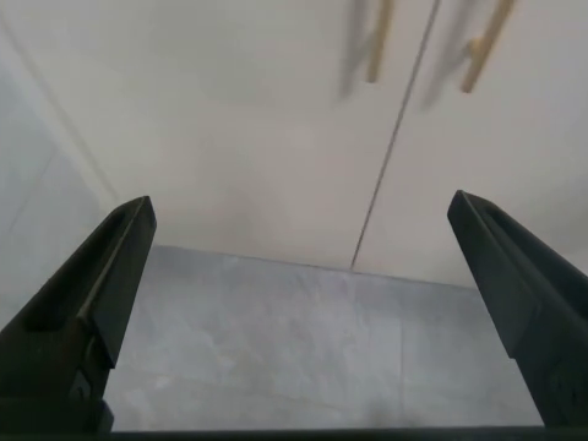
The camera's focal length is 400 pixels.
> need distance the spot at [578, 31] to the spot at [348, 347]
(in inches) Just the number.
24.4
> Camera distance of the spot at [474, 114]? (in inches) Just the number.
16.0
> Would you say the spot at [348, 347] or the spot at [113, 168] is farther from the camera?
spot at [348, 347]
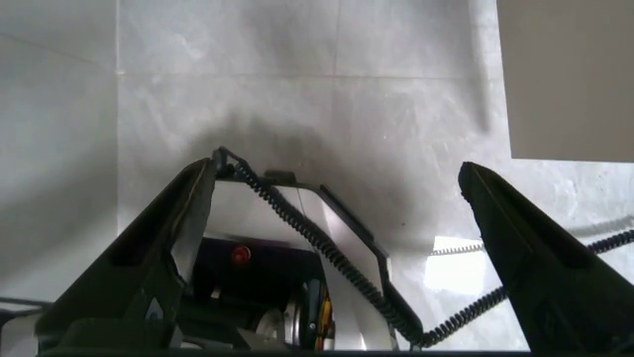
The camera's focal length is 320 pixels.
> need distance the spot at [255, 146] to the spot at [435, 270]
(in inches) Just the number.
18.8
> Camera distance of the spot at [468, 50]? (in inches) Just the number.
25.3
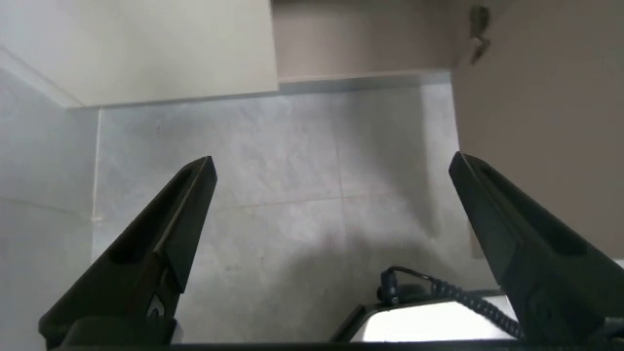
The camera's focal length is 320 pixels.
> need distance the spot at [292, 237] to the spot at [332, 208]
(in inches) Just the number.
4.4
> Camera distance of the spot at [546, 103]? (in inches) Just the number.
17.9
